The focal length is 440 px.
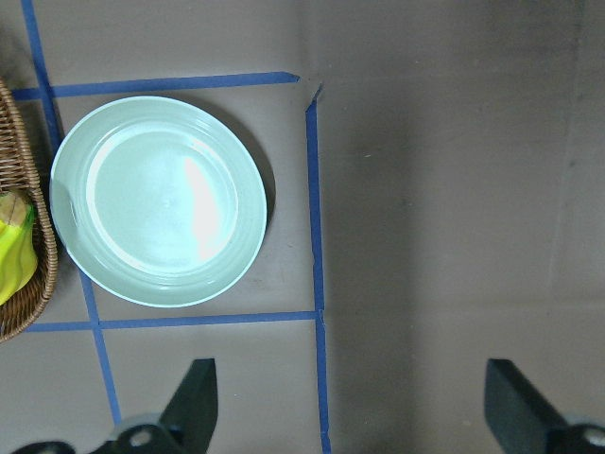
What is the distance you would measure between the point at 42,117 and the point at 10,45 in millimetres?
64

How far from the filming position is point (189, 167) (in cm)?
40.8

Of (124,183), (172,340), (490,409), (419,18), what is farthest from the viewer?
(172,340)

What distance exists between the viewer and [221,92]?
1.286 ft

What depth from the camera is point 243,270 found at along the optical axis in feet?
1.376

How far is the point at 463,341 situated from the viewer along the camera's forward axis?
468mm

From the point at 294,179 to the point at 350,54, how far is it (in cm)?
12.1

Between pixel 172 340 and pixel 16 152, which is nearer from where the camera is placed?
pixel 16 152

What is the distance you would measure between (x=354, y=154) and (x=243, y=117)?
0.107 m

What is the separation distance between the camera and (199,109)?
380 millimetres

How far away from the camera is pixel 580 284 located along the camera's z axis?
0.450 metres

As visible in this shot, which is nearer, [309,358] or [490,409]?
[490,409]

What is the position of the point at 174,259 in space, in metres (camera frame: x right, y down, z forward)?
(-0.131, 0.033, 0.433)

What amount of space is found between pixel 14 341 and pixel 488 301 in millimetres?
502

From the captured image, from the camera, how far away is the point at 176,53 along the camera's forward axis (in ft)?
1.254

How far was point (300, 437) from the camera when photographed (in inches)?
19.78

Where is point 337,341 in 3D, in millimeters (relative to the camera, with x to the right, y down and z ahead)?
(32, 124, 467)

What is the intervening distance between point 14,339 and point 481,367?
1.650 ft

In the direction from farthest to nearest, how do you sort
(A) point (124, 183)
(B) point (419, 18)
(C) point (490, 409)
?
(A) point (124, 183) > (B) point (419, 18) > (C) point (490, 409)

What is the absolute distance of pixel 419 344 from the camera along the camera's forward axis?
1.537 ft

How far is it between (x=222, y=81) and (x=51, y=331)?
317 mm

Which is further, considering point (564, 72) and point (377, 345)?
point (377, 345)

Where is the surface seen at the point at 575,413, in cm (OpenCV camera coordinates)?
(30.7, 21.5, 49.7)
